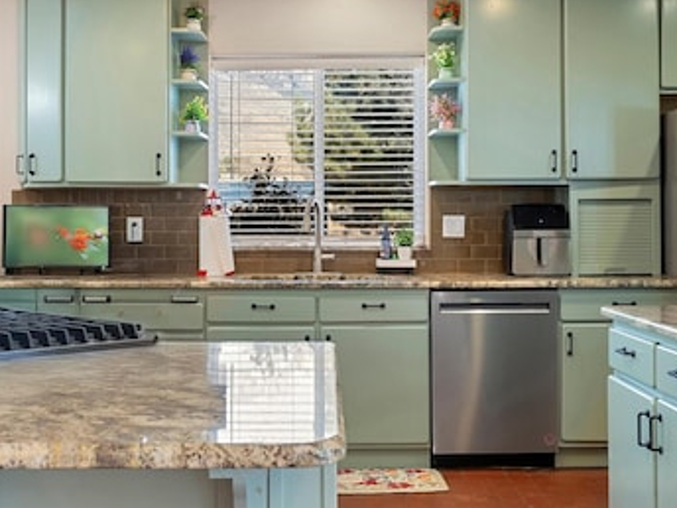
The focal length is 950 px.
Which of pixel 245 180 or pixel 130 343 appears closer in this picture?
pixel 130 343

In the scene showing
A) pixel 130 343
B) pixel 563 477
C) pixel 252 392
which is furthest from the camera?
pixel 563 477

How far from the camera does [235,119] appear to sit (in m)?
5.19

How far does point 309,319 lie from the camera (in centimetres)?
453

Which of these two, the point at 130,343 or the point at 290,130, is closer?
the point at 130,343

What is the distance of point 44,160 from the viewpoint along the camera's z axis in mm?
4807

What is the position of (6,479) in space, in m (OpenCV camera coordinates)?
(-0.55, 0.37, 1.59)

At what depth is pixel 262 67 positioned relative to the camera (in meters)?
5.16

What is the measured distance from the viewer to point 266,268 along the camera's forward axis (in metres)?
5.15

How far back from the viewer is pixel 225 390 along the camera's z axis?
67.1 inches

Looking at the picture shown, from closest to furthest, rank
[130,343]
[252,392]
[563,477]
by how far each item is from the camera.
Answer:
[252,392]
[130,343]
[563,477]

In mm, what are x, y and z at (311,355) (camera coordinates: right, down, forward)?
(-60, 224, 2129)

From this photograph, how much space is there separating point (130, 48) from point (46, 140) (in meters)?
0.65

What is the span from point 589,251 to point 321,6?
190cm

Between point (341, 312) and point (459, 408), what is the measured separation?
0.72 meters

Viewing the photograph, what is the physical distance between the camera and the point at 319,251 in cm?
500

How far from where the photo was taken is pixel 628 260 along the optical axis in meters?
4.72

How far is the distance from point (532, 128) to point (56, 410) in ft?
11.8

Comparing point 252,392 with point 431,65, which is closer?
point 252,392

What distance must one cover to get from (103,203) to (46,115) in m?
0.60

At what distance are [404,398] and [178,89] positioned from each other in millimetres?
1964

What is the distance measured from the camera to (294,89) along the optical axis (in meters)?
5.18

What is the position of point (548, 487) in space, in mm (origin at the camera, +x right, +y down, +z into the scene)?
(924, 1027, 4301)
